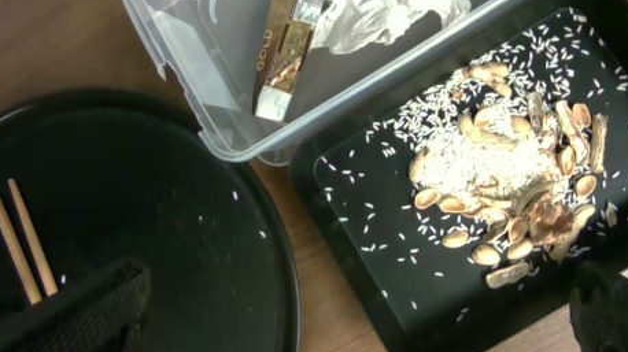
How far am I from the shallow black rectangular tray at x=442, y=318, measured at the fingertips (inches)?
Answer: 10.9 inches
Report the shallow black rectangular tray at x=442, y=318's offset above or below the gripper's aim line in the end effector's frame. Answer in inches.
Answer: down by 8.1 inches
